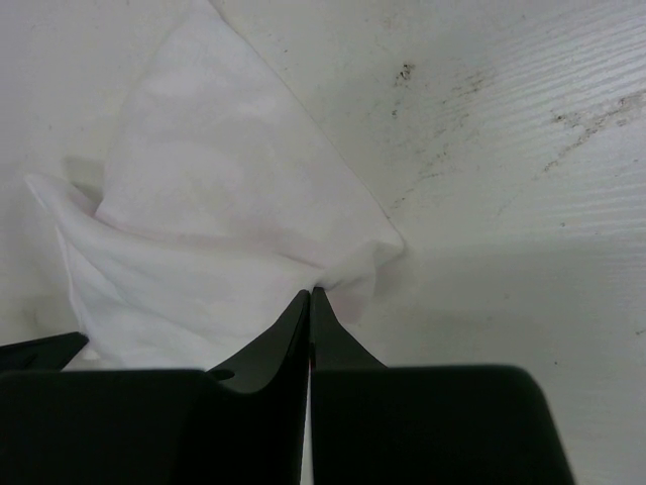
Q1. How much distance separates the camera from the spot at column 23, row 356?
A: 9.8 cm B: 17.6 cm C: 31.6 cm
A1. C

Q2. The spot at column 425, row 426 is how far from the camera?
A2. 3.1 cm

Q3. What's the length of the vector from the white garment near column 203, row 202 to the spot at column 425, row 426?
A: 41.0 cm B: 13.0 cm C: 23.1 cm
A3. C

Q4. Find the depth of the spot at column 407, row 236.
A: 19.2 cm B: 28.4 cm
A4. A

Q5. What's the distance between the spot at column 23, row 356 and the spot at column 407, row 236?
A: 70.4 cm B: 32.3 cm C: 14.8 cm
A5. B

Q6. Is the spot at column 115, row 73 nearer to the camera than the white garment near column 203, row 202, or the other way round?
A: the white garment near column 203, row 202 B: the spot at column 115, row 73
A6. A

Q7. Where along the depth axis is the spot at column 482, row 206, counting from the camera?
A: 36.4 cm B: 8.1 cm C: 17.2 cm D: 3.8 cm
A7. C

